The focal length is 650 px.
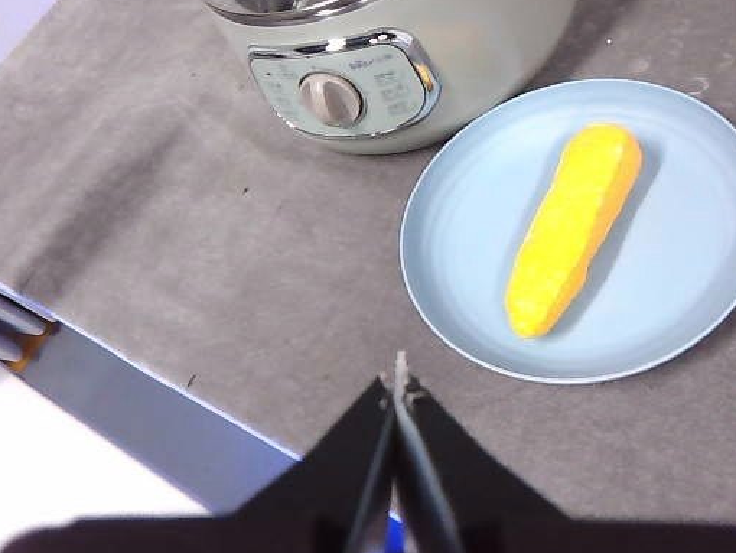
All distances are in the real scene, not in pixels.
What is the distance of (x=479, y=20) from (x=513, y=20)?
0.085 ft

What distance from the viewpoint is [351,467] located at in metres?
0.09

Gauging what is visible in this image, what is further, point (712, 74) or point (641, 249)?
point (712, 74)

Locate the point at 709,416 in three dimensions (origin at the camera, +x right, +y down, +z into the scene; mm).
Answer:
(162, 67, 305)

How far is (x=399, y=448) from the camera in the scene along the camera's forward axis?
0.11 metres

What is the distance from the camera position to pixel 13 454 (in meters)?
0.47

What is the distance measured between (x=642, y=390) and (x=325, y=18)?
0.26m

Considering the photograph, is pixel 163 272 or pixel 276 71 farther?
pixel 163 272

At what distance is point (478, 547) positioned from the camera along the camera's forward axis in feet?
0.22

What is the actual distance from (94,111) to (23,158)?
0.283 feet

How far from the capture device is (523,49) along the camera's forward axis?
0.41 meters

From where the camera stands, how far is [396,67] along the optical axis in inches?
14.79

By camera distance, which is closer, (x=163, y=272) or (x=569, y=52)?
(x=569, y=52)

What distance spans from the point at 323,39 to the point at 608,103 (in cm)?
18.0

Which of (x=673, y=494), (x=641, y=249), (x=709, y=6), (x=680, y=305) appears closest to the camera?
(x=673, y=494)

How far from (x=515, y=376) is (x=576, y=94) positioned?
0.634ft

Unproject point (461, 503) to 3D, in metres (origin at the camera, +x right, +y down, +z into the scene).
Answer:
(0.012, 0.029, 0.082)

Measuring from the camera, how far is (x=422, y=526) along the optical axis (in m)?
0.10

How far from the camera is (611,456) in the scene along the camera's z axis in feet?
1.03

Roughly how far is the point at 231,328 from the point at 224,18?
7.93 inches

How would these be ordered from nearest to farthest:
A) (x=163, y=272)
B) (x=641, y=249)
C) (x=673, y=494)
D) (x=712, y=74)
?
(x=673, y=494)
(x=641, y=249)
(x=712, y=74)
(x=163, y=272)

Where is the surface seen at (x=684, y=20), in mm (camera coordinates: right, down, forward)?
(213, -172, 428)

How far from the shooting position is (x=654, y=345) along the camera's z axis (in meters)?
0.32
